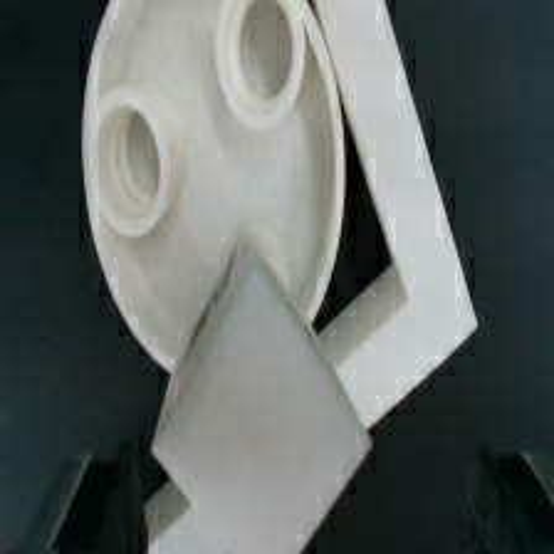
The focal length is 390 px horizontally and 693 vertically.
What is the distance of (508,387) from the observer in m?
0.185

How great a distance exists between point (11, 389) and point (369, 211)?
0.188 metres

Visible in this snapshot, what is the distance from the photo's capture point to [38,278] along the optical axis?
0.628 feet

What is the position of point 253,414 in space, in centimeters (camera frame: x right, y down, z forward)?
(-0.6, 1.8, 8.6)

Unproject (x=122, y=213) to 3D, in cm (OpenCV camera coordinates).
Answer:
(-6.3, -1.3, 15.7)

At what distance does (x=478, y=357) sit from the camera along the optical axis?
0.603 ft

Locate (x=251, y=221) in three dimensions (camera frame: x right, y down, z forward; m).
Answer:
(-0.013, -0.013, 0.171)

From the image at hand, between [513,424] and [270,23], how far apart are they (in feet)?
0.505

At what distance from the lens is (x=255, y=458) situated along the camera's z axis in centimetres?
8.8

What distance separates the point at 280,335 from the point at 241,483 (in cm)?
2.3

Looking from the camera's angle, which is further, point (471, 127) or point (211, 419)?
point (471, 127)

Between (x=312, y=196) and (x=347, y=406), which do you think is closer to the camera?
(x=347, y=406)

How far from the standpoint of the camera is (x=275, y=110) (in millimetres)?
142

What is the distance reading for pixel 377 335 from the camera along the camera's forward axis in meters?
0.154

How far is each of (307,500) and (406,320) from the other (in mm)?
79

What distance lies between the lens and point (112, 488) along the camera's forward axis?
0.244ft

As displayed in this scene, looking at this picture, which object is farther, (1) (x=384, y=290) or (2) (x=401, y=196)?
(1) (x=384, y=290)

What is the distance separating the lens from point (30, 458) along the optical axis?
0.684ft

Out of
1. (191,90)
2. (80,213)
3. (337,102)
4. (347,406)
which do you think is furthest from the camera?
(80,213)

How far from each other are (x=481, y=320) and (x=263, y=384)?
13.6cm

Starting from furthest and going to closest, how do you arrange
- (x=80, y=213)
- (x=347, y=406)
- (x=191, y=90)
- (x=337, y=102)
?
(x=80, y=213)
(x=191, y=90)
(x=337, y=102)
(x=347, y=406)

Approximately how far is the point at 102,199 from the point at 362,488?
0.469 feet

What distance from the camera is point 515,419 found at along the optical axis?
0.188 metres
